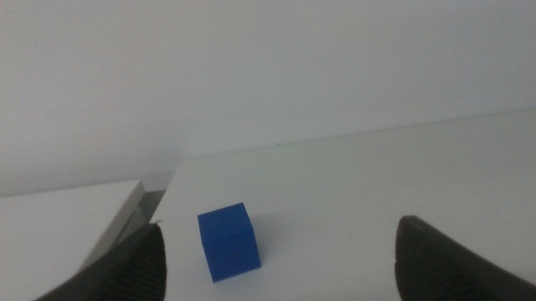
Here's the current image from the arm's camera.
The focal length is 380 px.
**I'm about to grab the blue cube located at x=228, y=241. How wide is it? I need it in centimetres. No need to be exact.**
5cm

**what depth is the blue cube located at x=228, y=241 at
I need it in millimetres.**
Close to 359mm.

